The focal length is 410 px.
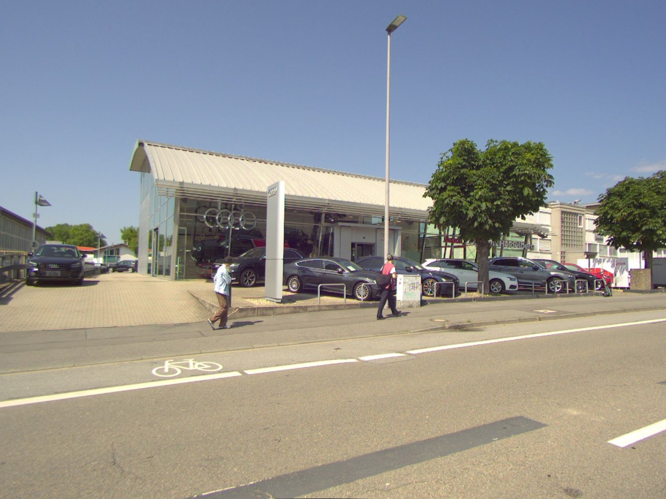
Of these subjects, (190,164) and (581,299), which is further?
(190,164)

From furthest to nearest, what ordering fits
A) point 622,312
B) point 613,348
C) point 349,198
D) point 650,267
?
point 650,267 > point 349,198 > point 622,312 > point 613,348

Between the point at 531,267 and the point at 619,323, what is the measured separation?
34.4 ft

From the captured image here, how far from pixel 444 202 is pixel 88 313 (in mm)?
12811

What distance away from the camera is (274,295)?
13168 mm

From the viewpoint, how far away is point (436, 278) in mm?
15081

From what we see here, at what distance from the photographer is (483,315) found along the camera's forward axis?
1194cm

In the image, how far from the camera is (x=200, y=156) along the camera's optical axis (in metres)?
22.9

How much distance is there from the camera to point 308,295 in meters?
14.3

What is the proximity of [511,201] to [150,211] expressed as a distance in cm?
2128

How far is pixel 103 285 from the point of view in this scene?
15.0 meters

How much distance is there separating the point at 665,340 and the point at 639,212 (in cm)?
1919

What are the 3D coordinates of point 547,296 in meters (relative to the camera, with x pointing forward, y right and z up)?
(17.17, 8.87, -1.89)

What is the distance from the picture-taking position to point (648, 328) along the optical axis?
9689mm

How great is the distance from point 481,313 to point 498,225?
6039 mm

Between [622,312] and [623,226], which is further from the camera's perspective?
[623,226]

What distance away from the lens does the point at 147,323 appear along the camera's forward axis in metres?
9.93

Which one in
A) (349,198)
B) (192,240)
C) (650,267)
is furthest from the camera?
(192,240)

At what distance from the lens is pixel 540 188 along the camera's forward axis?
16.5 meters

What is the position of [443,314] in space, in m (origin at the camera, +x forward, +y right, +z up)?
(11.82, 3.17, -1.81)

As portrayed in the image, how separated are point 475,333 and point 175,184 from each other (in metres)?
14.3

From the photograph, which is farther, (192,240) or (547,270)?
(192,240)

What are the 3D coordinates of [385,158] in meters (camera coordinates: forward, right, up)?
(13.56, 1.71, 2.87)
